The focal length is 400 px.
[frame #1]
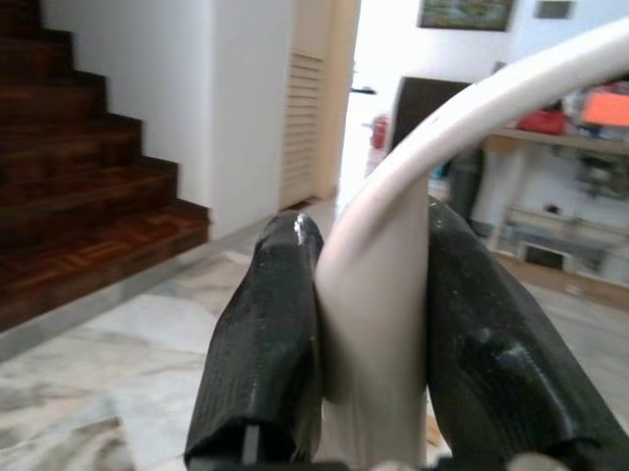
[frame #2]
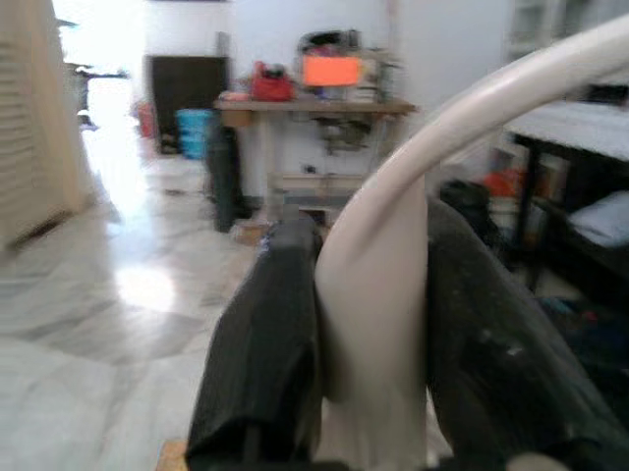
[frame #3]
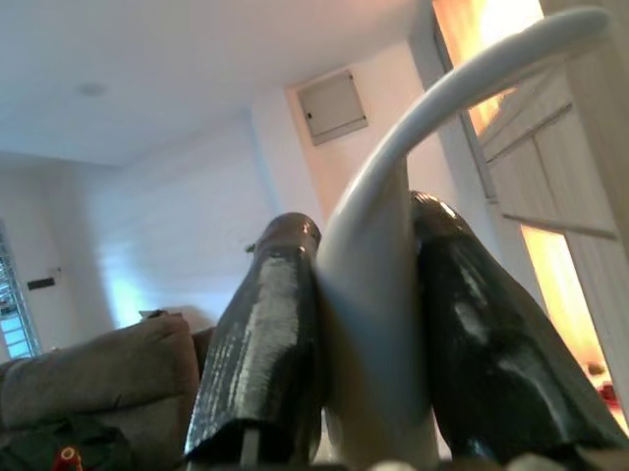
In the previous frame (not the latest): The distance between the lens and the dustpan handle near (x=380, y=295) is 0.06 m.
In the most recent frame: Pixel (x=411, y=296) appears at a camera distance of 0.07 m.
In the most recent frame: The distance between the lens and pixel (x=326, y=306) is 0.07 m.
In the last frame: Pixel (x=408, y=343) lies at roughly 0.07 m from the camera.
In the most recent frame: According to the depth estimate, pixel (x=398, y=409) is 0.07 m from the camera.
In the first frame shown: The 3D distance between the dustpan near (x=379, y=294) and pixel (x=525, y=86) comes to 0.05 m.
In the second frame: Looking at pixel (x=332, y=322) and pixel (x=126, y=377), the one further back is pixel (x=126, y=377).
